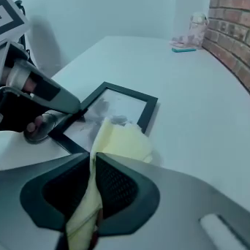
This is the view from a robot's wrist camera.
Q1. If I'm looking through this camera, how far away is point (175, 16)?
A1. around 447 millimeters

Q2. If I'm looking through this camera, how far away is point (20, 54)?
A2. around 59 millimeters

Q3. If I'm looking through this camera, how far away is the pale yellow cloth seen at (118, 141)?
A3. around 130 millimeters

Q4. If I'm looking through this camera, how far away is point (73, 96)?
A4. around 139 millimeters

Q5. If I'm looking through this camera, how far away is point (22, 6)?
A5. around 299 millimeters

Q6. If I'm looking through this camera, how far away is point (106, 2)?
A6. around 474 millimeters

